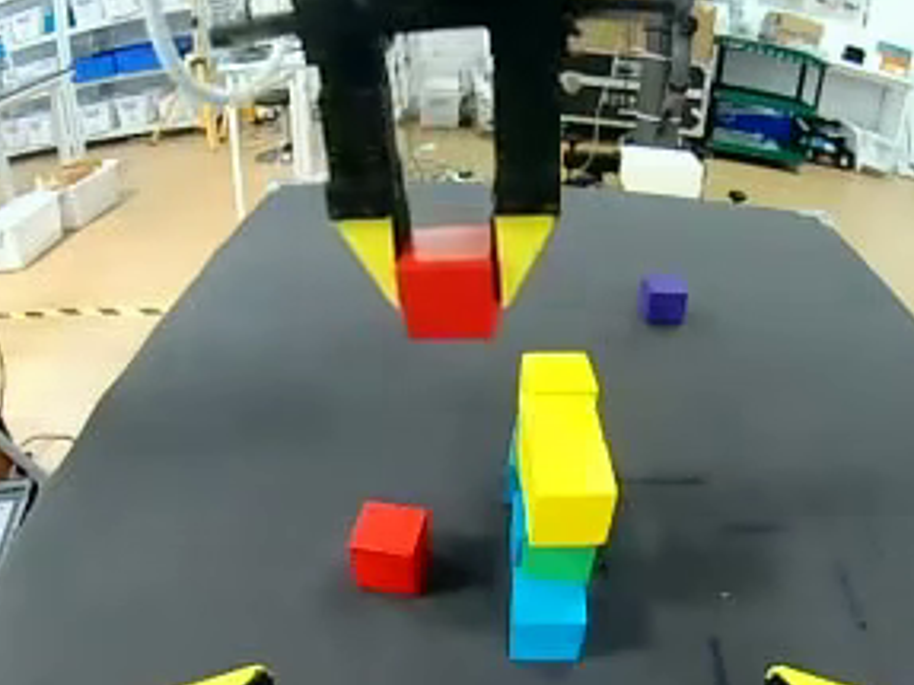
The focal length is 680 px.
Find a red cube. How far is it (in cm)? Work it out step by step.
Pixel: (390, 536)
Opposite edges: (382, 589), (395, 504)
Size in the image = sqrt((395 - 382)^2 + (589 - 504)^2) = 86 px
Physical size: about 4.0 cm
Depth = focal length * physical size / size in the image = 680 * 4.0 / 86 = 31.6 cm
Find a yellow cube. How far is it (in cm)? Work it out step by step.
Pixel: (568, 466)
Opposite edges: (520, 471), (613, 471)
Size in the image = 613 - 520 = 93 px
Physical size: about 3.4 cm
Depth = focal length * physical size / size in the image = 680 * 3.4 / 93 = 24.9 cm
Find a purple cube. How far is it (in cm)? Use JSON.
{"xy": [660, 291], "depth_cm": 50.5}
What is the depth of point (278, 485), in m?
0.356
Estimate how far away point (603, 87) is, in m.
3.341
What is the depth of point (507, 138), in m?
0.183
